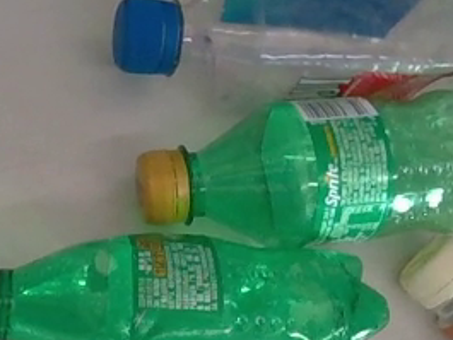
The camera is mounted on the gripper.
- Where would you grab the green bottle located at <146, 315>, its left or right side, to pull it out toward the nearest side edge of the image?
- Left
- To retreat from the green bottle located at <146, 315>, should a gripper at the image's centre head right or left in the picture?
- Right
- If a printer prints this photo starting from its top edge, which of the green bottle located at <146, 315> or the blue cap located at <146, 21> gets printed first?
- The blue cap
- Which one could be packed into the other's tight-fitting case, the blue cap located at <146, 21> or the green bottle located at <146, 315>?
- The blue cap
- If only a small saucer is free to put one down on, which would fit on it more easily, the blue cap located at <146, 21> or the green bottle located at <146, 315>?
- The blue cap
